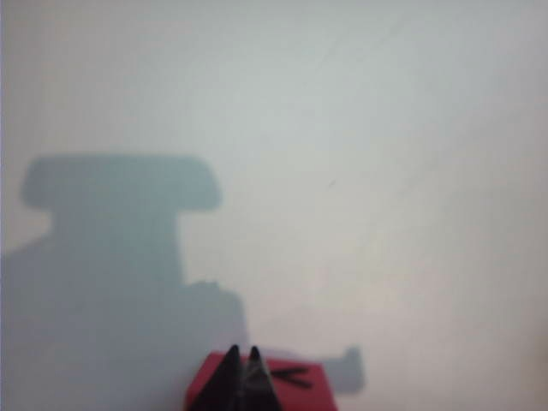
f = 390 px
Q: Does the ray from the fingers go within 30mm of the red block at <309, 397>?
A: nope
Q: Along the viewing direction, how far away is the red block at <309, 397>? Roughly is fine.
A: 165mm
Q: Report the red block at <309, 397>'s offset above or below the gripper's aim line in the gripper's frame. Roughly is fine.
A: down 72mm
